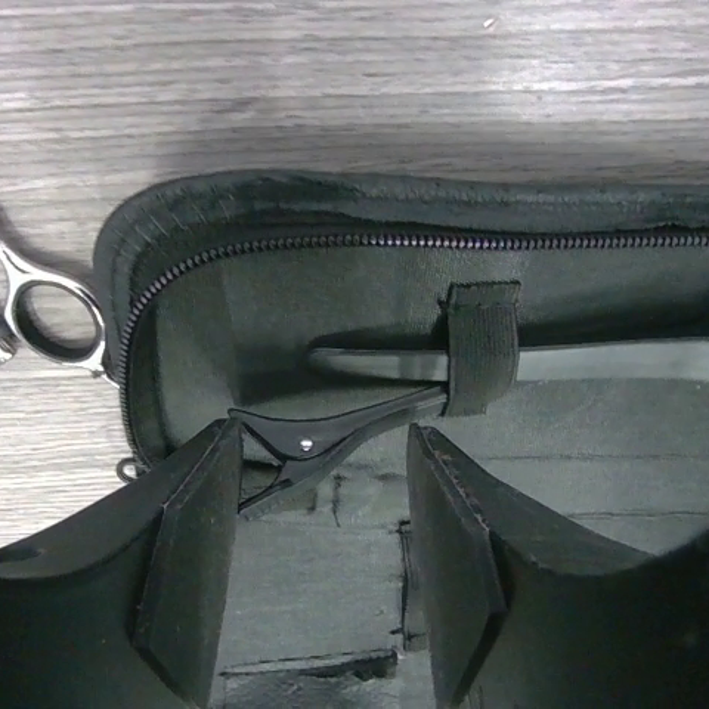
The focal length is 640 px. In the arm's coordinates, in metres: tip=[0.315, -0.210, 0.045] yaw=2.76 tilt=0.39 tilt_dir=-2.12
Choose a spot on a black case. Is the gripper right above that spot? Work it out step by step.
Black case: at (262, 266)
Spot straight below the gripper: (315, 385)
Offset right in the image: about -0.012 m
Offset up in the image: about 0.034 m
Image right, in the arm's axes = (cos(yaw), sin(yaw)) = (cos(2.76), sin(2.76)) = (-0.928, 0.372)
Image up, in the arm's axes = (-sin(yaw), cos(yaw)) = (-0.372, -0.928)
Move = offset right * image right + offset up * image up = -0.012 * (-0.928, 0.372) + 0.034 * (-0.372, -0.928) = (-0.002, -0.036) m
New position = tip + move = (0.315, -0.210) + (-0.002, -0.036) = (0.313, -0.246) m
Length of the move = sqrt((-0.002)^2 + (-0.036)^2) = 0.036 m
Lined up (within 0.02 m)? 0.036 >= 0.02, so no
